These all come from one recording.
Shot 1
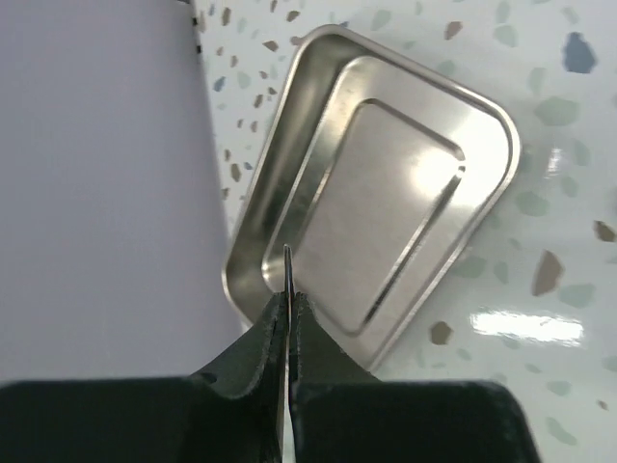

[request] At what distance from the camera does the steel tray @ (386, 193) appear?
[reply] Around 268 millimeters
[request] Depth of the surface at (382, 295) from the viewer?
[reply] Around 285 millimeters
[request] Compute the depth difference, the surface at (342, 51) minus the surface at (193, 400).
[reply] Around 221 millimeters
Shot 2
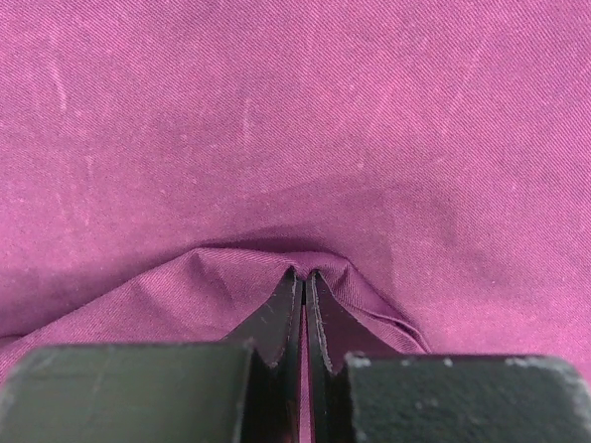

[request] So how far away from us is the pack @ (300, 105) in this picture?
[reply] Around 120 millimeters
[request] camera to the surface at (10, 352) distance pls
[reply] Around 156 millimeters
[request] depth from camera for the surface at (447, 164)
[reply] Around 127 millimeters
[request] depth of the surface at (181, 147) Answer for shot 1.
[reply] Around 404 millimeters
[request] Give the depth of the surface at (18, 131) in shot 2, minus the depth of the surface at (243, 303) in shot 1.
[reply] -213 millimeters
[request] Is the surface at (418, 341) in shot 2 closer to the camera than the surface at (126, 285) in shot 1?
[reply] Yes
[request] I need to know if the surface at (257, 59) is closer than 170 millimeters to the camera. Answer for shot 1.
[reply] No
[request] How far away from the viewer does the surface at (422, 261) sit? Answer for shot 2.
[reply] Around 146 millimeters
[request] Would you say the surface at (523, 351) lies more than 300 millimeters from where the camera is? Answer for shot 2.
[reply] No
